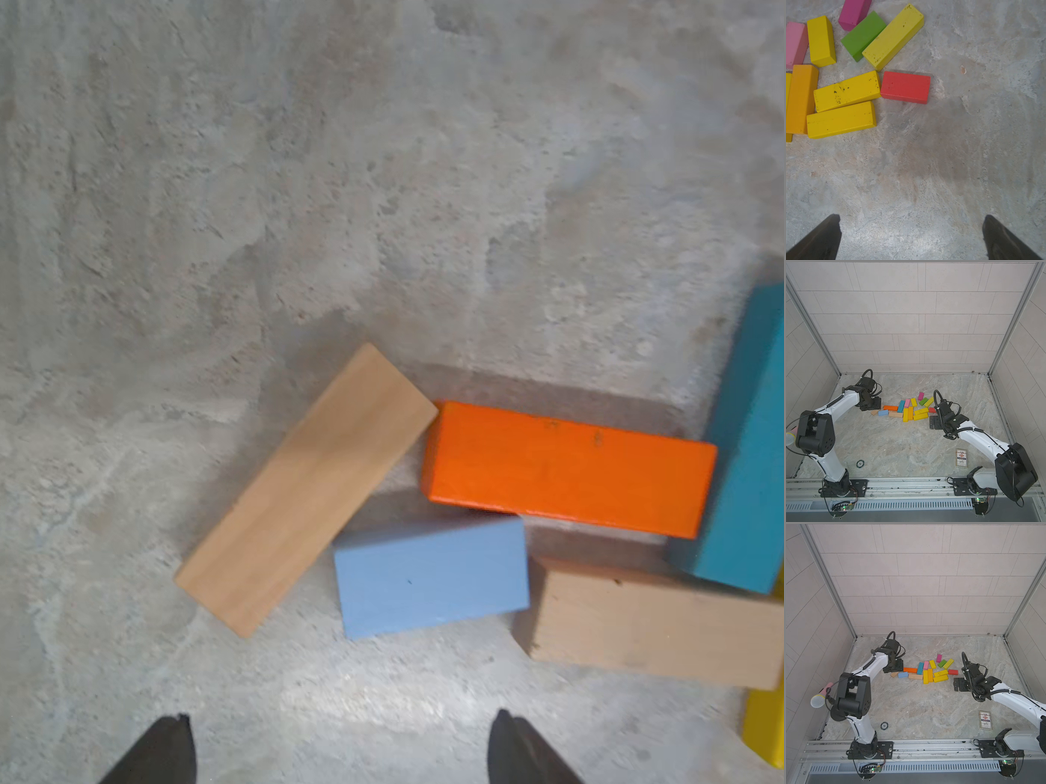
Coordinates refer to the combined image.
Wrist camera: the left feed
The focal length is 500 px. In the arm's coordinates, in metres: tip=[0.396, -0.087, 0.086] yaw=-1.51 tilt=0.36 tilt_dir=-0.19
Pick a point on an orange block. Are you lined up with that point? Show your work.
Orange block: at (570, 467)
Where the gripper would land: (324, 589)
Offset right in the image ≈ 0.074 m
Offset up in the image ≈ 0.038 m
Image right, in the arm's axes = (cos(yaw), sin(yaw)) = (cos(-1.51), sin(-1.51)) = (0.061, -0.998)
Image up, in the arm's axes = (-sin(yaw), cos(yaw)) = (0.998, 0.061)
Move = offset right * image right + offset up * image up = 0.074 * (0.061, -0.998) + 0.038 * (0.998, 0.061) = (0.042, -0.072) m
Target = tip + move = (0.396, -0.087) + (0.042, -0.072) = (0.438, -0.159) m
Distance to move = sqrt(0.042^2 + (-0.072)^2) = 0.083 m
Lined up (within 0.02 m)? 0.083 >= 0.02, so no
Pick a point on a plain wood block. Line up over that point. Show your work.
Plain wood block: at (305, 489)
Where the gripper would land: (324, 589)
Offset right in the image ≈ -0.007 m
Offset up in the image ≈ 0.033 m
Image right, in the arm's axes = (cos(yaw), sin(yaw)) = (cos(-1.51), sin(-1.51)) = (0.061, -0.998)
Image up, in the arm's axes = (-sin(yaw), cos(yaw)) = (0.998, 0.061)
Move = offset right * image right + offset up * image up = -0.007 * (0.061, -0.998) + 0.033 * (0.998, 0.061) = (0.033, 0.009) m
Target = tip + move = (0.396, -0.087) + (0.033, 0.009) = (0.429, -0.078) m
Distance to move = sqrt(0.033^2 + 0.009^2) = 0.034 m
Lined up before moving (within 0.02 m)? 0.034 >= 0.02, so no
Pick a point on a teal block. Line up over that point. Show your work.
Teal block: at (774, 437)
Where the gripper would land: (324, 589)
Offset right in the image ≈ 0.139 m
Offset up in the image ≈ 0.046 m
Image right, in the arm's axes = (cos(yaw), sin(yaw)) = (cos(-1.51), sin(-1.51)) = (0.061, -0.998)
Image up, in the arm's axes = (-sin(yaw), cos(yaw)) = (0.998, 0.061)
Move = offset right * image right + offset up * image up = 0.139 * (0.061, -0.998) + 0.046 * (0.998, 0.061) = (0.054, -0.136) m
Target = tip + move = (0.396, -0.087) + (0.054, -0.136) = (0.450, -0.223) m
Distance to move = sqrt(0.054^2 + (-0.136)^2) = 0.146 m
Lined up before moving (within 0.02 m)? 0.146 >= 0.02, so no
